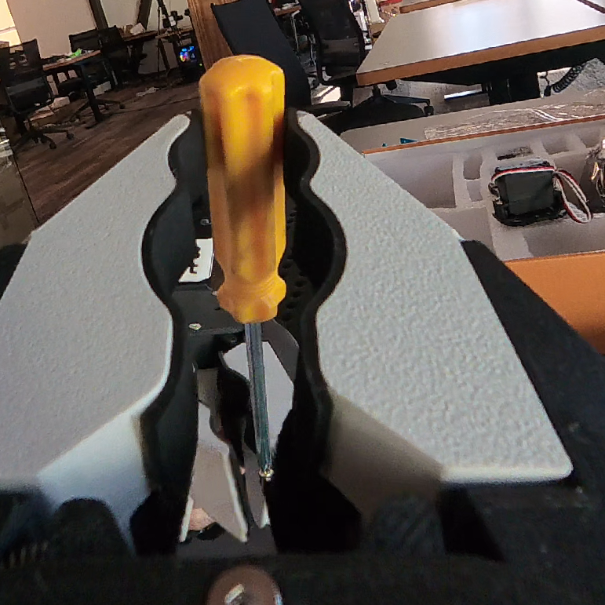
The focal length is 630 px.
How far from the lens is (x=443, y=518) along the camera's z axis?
0.071 m

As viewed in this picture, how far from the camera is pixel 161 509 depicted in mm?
253

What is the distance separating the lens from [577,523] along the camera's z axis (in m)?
0.068

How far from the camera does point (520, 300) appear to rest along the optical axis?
3.48 inches

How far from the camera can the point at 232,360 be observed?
0.286 m

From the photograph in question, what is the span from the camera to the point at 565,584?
6.4 cm

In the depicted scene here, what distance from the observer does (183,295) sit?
0.331 m

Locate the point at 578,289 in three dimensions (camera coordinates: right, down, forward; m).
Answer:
(0.193, -0.018, 0.473)

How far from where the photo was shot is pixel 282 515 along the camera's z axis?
23.4 cm

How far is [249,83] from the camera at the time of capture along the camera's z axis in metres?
0.119
